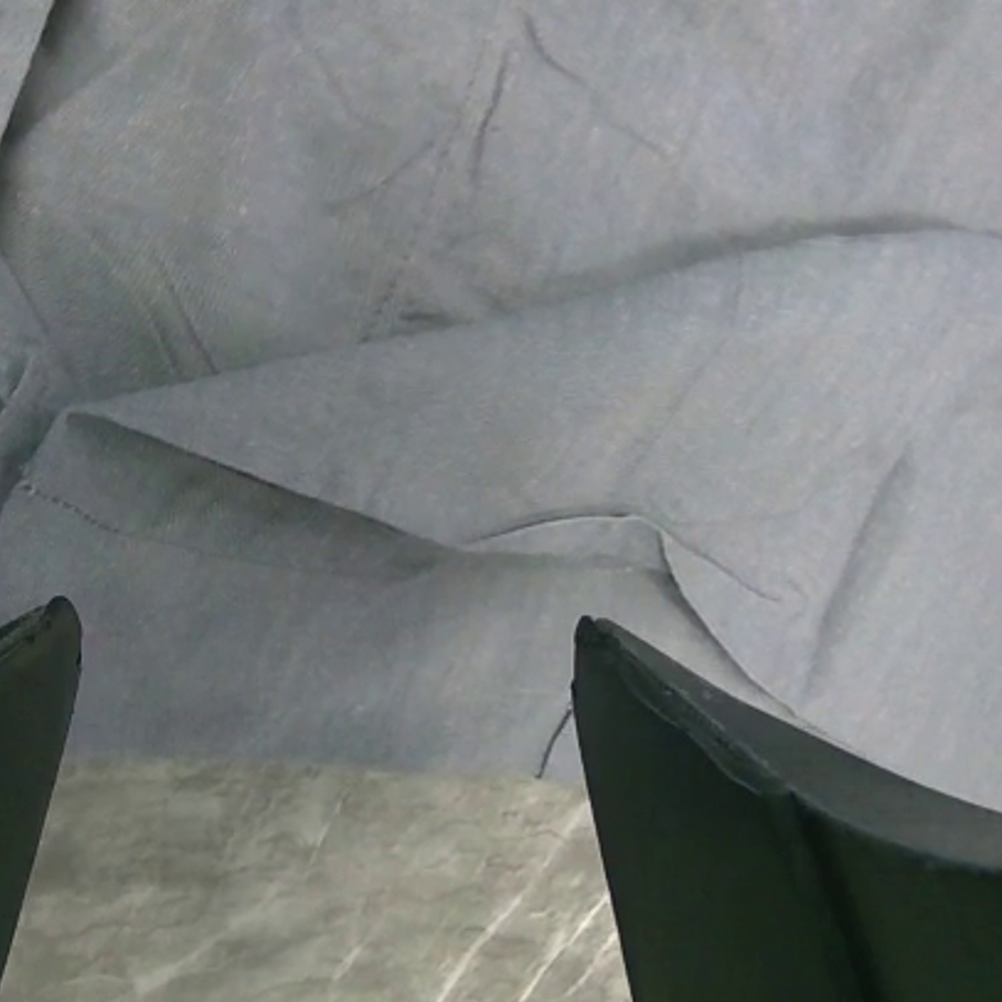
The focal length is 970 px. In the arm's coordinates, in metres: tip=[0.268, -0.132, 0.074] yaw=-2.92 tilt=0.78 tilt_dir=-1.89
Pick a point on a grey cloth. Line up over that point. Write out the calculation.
Grey cloth: at (427, 291)
Going straight down, the gripper lands at: (206, 542)
Offset right in the picture ≈ 0.051 m
Offset up in the picture ≈ 0.051 m
Picture right, in the arm's axes = (cos(yaw), sin(yaw)) = (cos(-2.92), sin(-2.92)) = (-0.976, -0.220)
Picture up, in the arm's axes = (-sin(yaw), cos(yaw)) = (0.220, -0.976)
Move = offset right × picture right + offset up × picture up = 0.051 × (-0.976, -0.220) + 0.051 × (0.220, -0.976) = (-0.039, -0.061) m
Goal = tip + move = (0.268, -0.132) + (-0.039, -0.061) = (0.229, -0.193) m
Length of the move = √((-0.039)² + (-0.061)²) = 0.072 m
Lined up already (within 0.02 m)? 0.072 ≥ 0.02, so no
